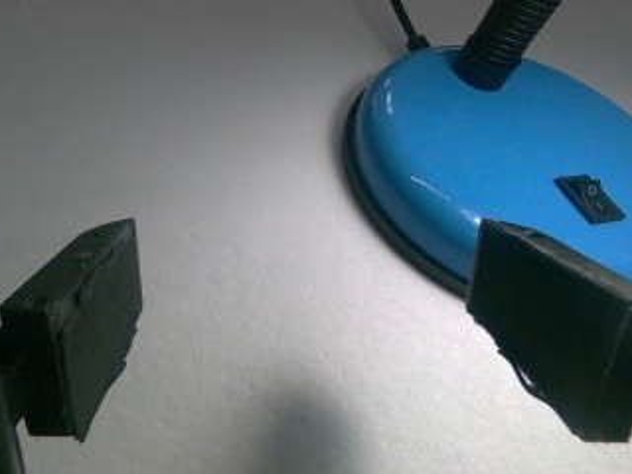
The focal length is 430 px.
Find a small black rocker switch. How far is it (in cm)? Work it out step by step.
Position in the image: (589, 198)
Opposite edges: (572, 176), (612, 222)
Apparent size = √((612 - 572)² + (222 - 176)²) = 61 px
Physical size ≈ 2.0 cm
Distance = focal length × physical size / apparent size = 430 × 2.0 / 61 = 14.1 cm
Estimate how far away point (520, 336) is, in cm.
7.9
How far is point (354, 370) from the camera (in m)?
0.131
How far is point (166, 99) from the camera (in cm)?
18.9
